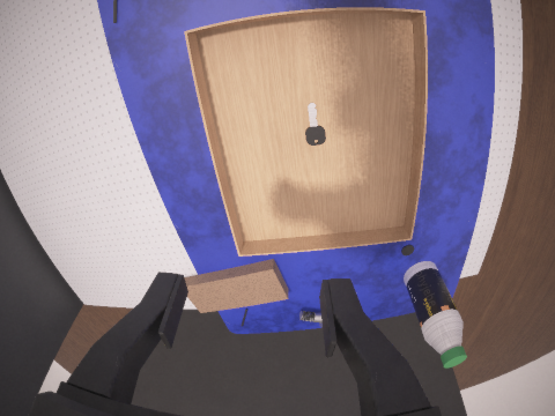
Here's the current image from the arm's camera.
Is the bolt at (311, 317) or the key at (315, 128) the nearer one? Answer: The key is closer to the camera.
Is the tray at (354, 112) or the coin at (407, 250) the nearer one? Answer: The tray is closer to the camera.
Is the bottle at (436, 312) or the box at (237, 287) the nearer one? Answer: The bottle is closer to the camera.
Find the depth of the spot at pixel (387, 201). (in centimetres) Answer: 29.8cm or so.
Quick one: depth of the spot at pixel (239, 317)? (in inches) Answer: It's about 16.9in away.
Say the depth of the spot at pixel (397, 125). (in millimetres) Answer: I'd estimate 251mm.
